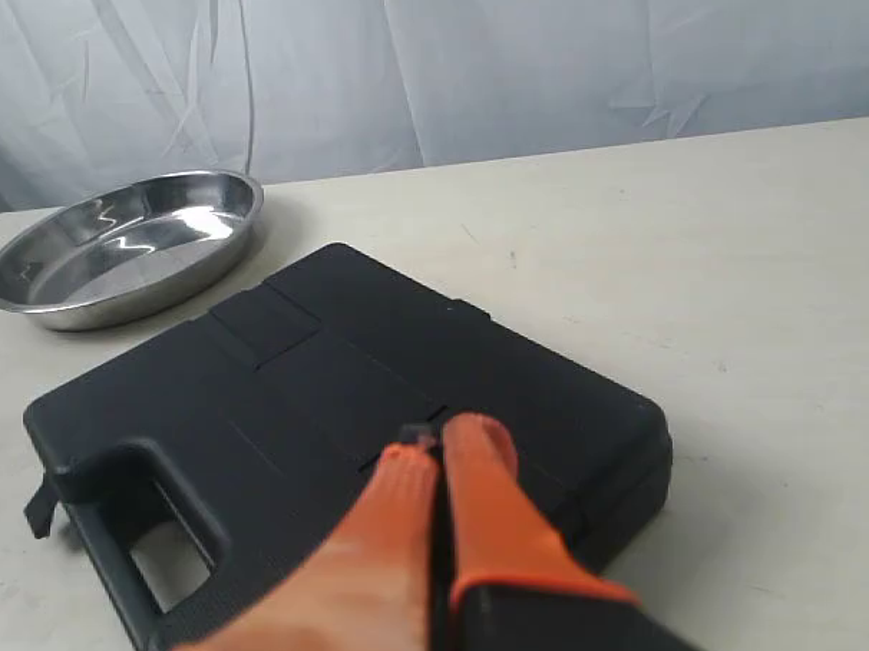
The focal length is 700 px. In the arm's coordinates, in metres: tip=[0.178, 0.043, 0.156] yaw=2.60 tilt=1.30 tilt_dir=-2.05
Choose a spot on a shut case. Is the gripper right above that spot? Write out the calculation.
Shut case: pixel (347, 359)
Spot straight below the gripper: below the image
Gap right in the image ~ -0.072 m
Gap up in the image ~ 0.178 m
Image right, in the arm's axes = (cos(yaw), sin(yaw)) = (cos(2.60), sin(2.60)) = (-0.857, 0.516)
Image up, in the arm's axes = (-sin(yaw), cos(yaw)) = (-0.516, -0.857)
Move = gap right * image right + gap up * image up = -0.072 * (-0.857, 0.516) + 0.178 * (-0.516, -0.857) = (-0.030, -0.190) m
New position = tip + move = (0.178, 0.043) + (-0.030, -0.190) = (0.148, -0.147) m
Length of the move = sqrt((-0.030)**2 + (-0.190)**2) = 0.192 m
Lined up (within 0.02 m)? 0.192 >= 0.02, so no
